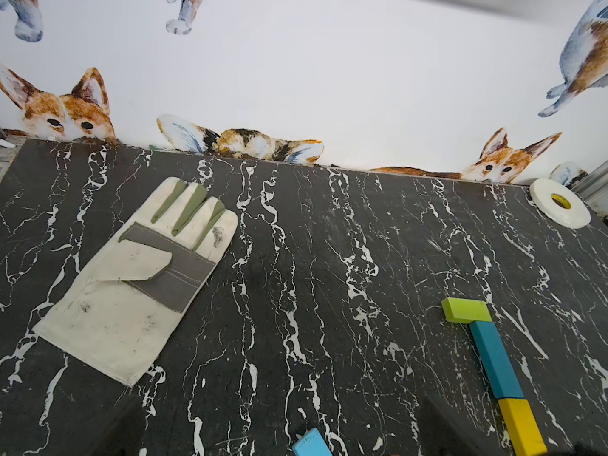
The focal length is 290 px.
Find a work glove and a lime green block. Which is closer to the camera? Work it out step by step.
Work glove: pixel (114, 319), depth ≈ 31.6 cm
Lime green block: pixel (462, 310), depth ≈ 39.8 cm
Depths: 31.6 < 39.8
Closer to the camera: work glove
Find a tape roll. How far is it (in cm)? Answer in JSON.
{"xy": [555, 199], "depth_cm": 60.6}
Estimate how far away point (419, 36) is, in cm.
40.5
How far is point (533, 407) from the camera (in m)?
0.36
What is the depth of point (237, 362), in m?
0.32
